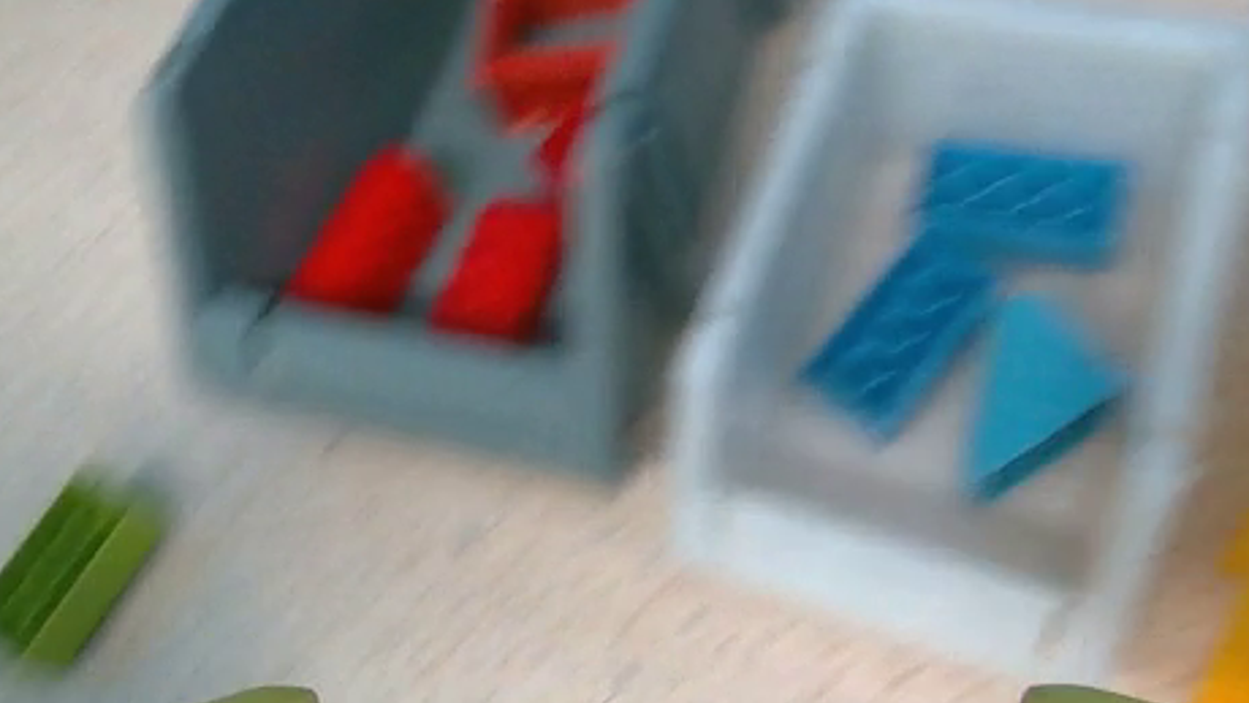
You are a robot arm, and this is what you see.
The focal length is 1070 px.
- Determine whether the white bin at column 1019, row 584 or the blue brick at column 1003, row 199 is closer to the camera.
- I'd say the white bin.
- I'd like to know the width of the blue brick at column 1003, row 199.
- Probably around 1.4 in.
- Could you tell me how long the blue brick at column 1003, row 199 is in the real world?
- Around 2.5 in, longest side.
